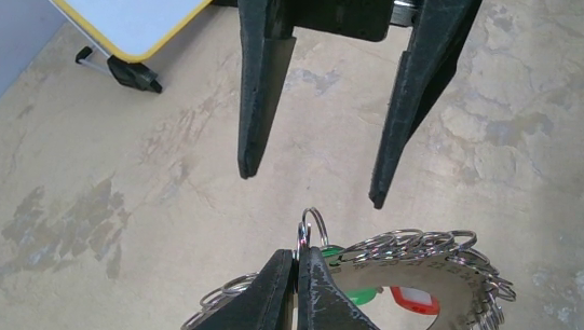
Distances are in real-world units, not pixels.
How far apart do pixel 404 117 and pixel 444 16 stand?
0.103 feet

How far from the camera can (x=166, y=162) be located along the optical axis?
0.443 meters

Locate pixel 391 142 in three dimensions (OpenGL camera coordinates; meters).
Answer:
(0.031, 0.007, -0.143)

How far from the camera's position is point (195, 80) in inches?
19.94

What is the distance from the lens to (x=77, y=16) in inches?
18.19

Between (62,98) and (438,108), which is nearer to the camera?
(438,108)

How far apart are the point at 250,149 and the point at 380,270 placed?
0.067 m

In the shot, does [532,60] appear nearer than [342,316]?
No

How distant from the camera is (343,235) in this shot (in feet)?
1.089

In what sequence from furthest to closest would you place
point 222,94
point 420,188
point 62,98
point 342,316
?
point 62,98, point 222,94, point 420,188, point 342,316

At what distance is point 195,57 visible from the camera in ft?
1.750

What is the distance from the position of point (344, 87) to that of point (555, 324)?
0.257 meters

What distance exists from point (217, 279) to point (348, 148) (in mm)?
146

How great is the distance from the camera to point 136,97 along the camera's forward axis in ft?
1.716

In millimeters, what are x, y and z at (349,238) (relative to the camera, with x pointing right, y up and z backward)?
(41, -53, -329)

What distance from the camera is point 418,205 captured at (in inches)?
12.84

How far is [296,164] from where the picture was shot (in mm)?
389

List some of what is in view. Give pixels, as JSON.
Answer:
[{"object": "keyring", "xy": [447, 275]}]
